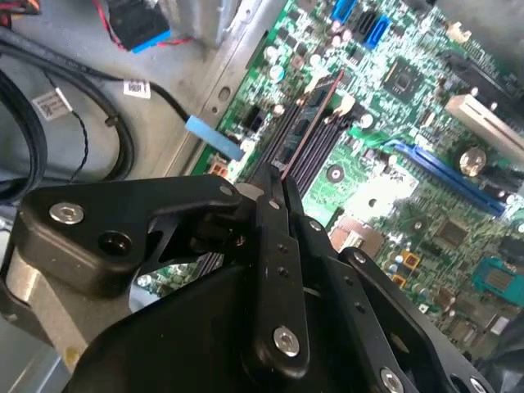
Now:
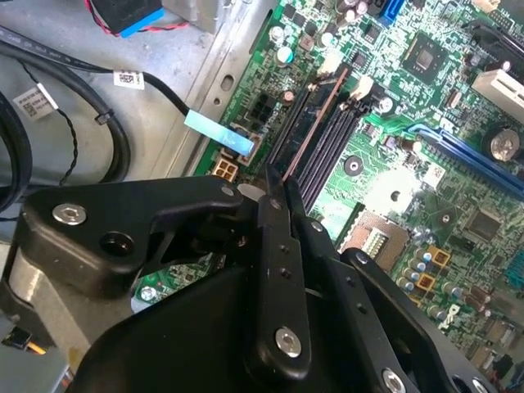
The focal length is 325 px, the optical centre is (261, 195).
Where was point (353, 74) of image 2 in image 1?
[338, 91]
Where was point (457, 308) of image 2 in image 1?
[425, 307]
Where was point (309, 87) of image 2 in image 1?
[298, 102]
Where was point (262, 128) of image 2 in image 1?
[254, 136]
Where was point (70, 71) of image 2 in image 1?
[85, 79]
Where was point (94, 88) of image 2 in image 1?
[105, 94]
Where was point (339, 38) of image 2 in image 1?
[326, 59]
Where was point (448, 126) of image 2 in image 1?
[422, 142]
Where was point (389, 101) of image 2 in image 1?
[369, 117]
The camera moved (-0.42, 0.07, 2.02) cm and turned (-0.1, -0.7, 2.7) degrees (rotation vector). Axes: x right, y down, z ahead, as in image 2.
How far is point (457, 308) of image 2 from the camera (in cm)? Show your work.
In image 1: (425, 307)
Lens distortion: small
Corrected for the turn = (425, 307) rotated by (0.1, 0.7, -2.7) degrees = (435, 299)
Disparity in x = 435 − 457 = -22 px
Pixels from centre = 435 − 261 = 174 px
Depth = (focal length × move right − pixels from centre × move ahead) / disparity = (325 × (-0.42) − 174 × 2.02) / (-22) = (-136.5 − 351.48) / (-22) = -487.98 / (-22) = 22.2 cm
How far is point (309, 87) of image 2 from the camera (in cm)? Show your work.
In image 1: (298, 102)
Lens distortion: small
Corrected for the turn = (298, 102) rotated by (0.1, 0.7, -2.7) degrees = (298, 100)
Disparity in y = 100 − 87 = 13 px
Pixels from centre = 100 − 195 = -95 px
Depth = (focal length × move down − pixels from centre × move ahead) / disparity = (325 × 0.07 − (-95) × 2.02) / 13 = (22.75 − (-191.9)) / 13 = 214.65 / 13 = 16.5 cm
